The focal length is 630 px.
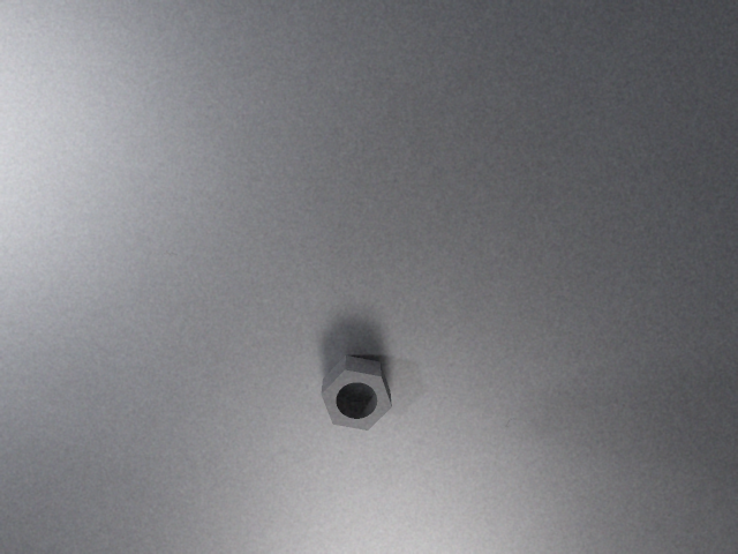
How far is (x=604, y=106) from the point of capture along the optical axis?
14.6 cm

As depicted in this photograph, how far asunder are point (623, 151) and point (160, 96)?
0.109 m

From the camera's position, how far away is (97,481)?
17.7 centimetres

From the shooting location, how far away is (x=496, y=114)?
0.146m

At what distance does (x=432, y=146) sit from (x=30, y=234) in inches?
3.94

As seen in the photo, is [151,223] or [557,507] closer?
[151,223]

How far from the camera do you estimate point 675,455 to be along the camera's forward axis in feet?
0.582

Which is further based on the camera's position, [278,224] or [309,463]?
[309,463]

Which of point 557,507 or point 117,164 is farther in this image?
point 557,507

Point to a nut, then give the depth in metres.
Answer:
(356, 410), 0.166 metres

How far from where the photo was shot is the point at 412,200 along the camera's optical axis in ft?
0.499

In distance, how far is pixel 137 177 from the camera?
0.149 meters

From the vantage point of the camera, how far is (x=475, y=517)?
0.183m

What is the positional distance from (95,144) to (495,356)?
0.112m

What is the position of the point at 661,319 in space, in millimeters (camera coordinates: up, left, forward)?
(-11, -76, 164)

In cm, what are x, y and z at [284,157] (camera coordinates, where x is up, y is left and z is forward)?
(2.8, 2.0, 14.8)

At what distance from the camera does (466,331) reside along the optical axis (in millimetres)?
164
